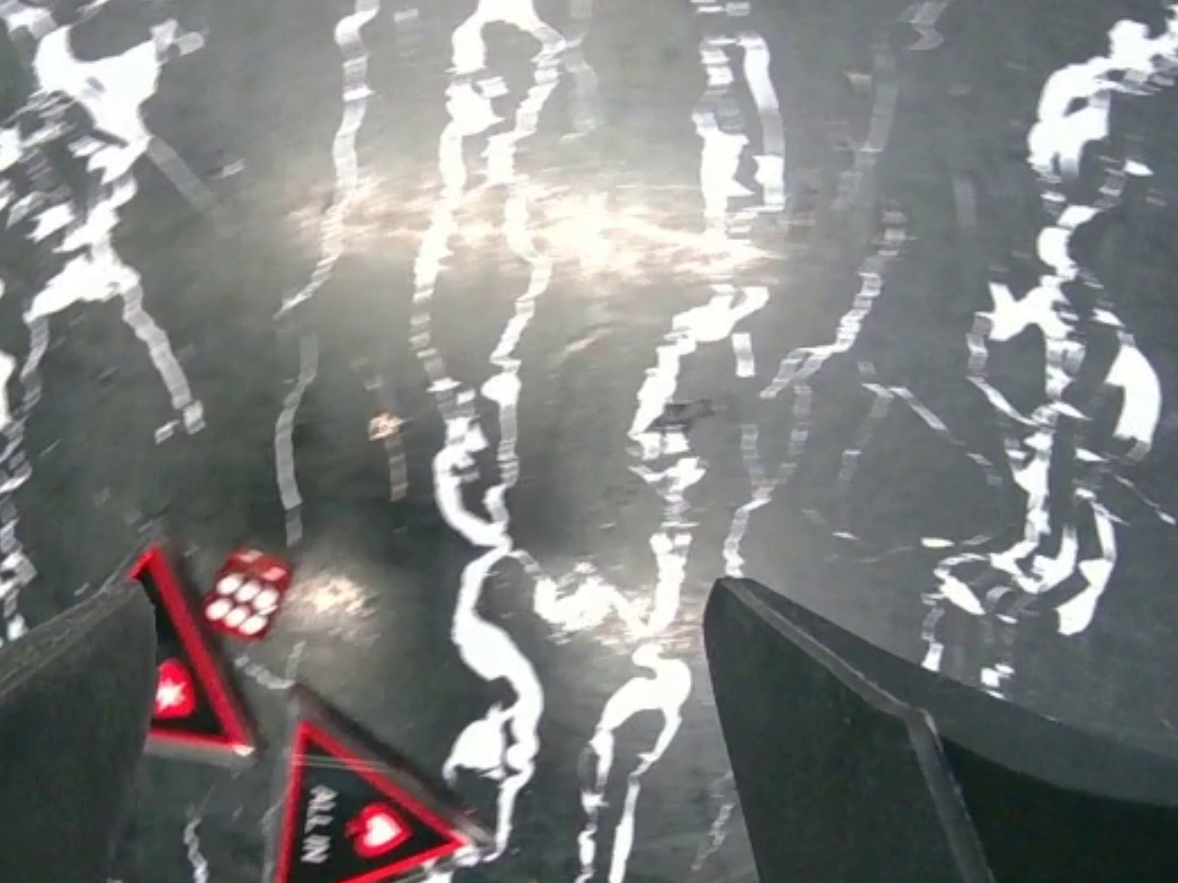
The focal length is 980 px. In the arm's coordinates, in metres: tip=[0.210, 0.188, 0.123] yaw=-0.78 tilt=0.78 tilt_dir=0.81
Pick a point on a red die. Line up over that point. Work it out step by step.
Red die: pixel (256, 576)
Spot straight below the gripper: (416, 504)
Offset right in the picture ~ -0.040 m
Offset up in the picture ~ -0.017 m
Picture right, in the arm's axes = (cos(yaw), sin(yaw)) = (cos(-0.78), sin(-0.78)) = (0.711, -0.703)
Picture up, in the arm's axes = (-sin(yaw), cos(yaw)) = (0.703, 0.711)
Move = offset right * picture right + offset up * picture up = -0.040 * (0.711, -0.703) + (-0.017) * (0.703, 0.711) = (-0.040, 0.016) m
Goal = tip + move = (0.210, 0.188) + (-0.040, 0.016) = (0.170, 0.204) m
Length of the move = sqrt((-0.040)**2 + 0.016**2) = 0.043 m
Already lined up (within 0.02 m)? 0.043 >= 0.02, so no
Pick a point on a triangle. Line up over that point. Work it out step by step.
Triangle: pixel (368, 825)
Spot straight below the gripper: (416, 504)
Offset right in the picture ~ -0.013 m
Offset up in the picture ~ -0.086 m
Picture right, in the arm's axes = (cos(yaw), sin(yaw)) = (cos(-0.78), sin(-0.78)) = (0.711, -0.703)
Picture up, in the arm's axes = (-sin(yaw), cos(yaw)) = (0.703, 0.711)
Move = offset right * picture right + offset up * picture up = -0.013 * (0.711, -0.703) + (-0.086) * (0.703, 0.711) = (-0.070, -0.052) m
Goal = tip + move = (0.210, 0.188) + (-0.070, -0.052) = (0.140, 0.136) m
Length of the move = sqrt((-0.070)**2 + (-0.052)**2) = 0.087 m
Already lined up (within 0.02 m)? 0.087 >= 0.02, so no
